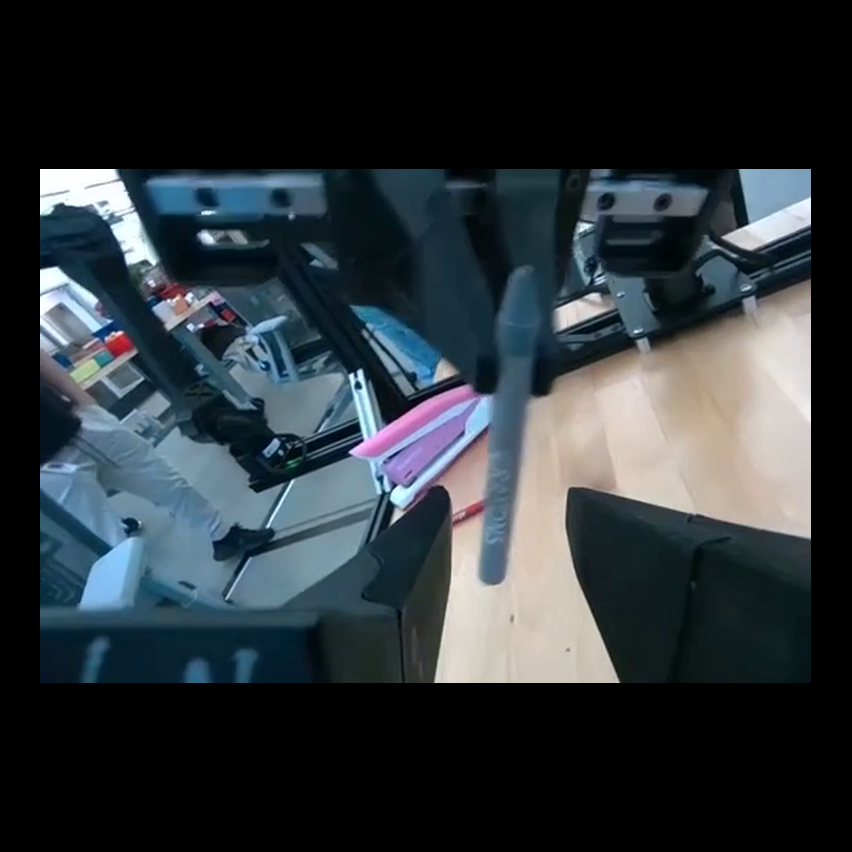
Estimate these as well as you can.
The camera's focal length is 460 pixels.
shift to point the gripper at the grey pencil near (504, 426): 0.5cm to the left, 2.1cm up
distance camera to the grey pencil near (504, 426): 9.5cm
